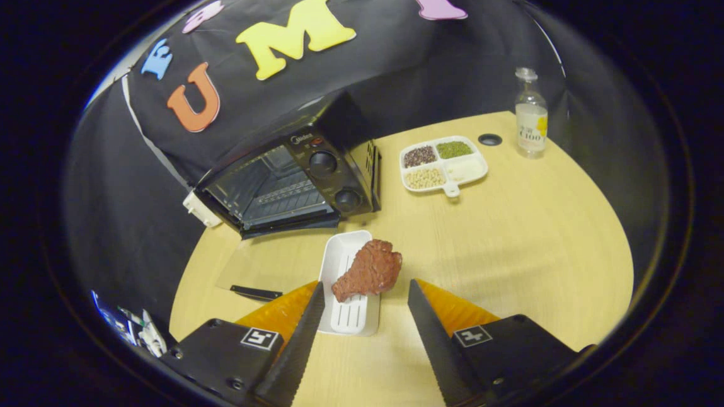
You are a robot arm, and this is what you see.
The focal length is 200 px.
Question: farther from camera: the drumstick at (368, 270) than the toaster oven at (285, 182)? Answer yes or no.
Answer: no

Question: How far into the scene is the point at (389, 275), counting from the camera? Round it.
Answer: 17 cm, roughly.

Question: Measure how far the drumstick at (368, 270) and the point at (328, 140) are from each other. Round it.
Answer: roughly 17 cm

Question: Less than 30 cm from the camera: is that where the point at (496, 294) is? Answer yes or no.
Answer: yes

